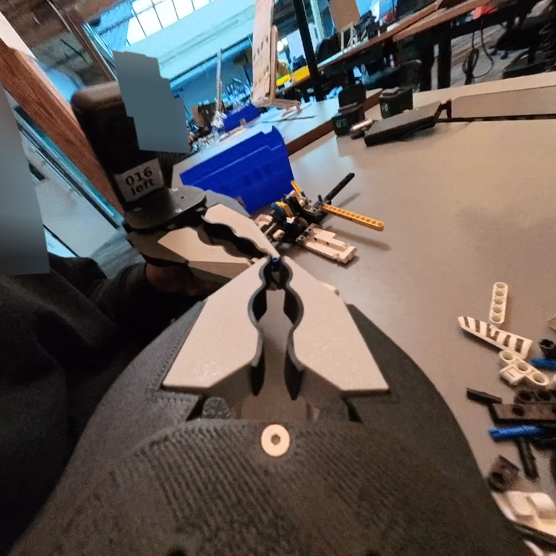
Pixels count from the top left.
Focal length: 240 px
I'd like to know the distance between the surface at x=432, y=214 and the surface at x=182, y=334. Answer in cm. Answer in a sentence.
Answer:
Going straight from the surface at x=432, y=214 to the surface at x=182, y=334 covers 30 centimeters.
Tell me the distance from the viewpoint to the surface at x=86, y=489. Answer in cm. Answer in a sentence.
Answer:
Along the camera's viewing axis, the surface at x=86, y=489 is 5 centimeters out.
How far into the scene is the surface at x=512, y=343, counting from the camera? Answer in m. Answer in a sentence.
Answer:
Measured from the camera, the surface at x=512, y=343 is 0.15 meters away.
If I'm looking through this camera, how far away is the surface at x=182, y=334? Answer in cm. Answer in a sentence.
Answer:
From where the picture was taken, the surface at x=182, y=334 is about 8 centimeters away.
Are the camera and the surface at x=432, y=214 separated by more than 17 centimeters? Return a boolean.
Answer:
True
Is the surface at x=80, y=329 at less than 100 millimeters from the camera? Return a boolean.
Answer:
False
